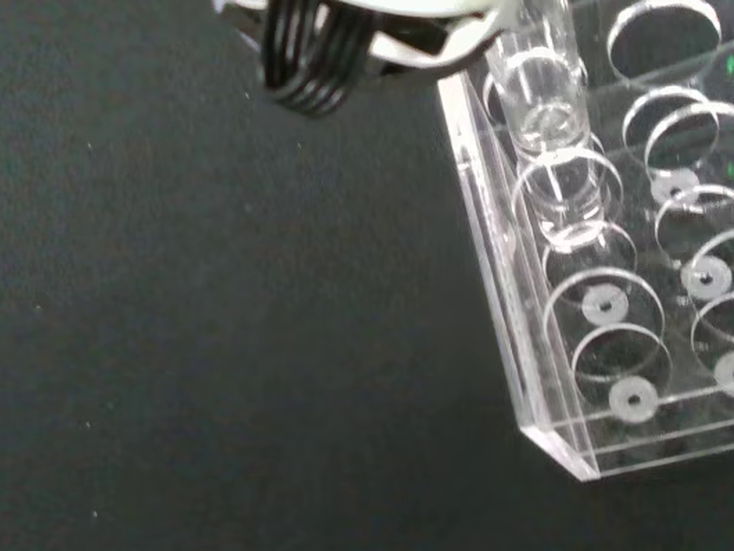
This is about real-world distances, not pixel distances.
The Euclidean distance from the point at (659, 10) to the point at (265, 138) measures 4.7in.
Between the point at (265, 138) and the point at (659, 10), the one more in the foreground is the point at (659, 10).
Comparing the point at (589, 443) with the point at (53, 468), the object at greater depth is the point at (53, 468).
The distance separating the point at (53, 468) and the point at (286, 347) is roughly 3.4in.
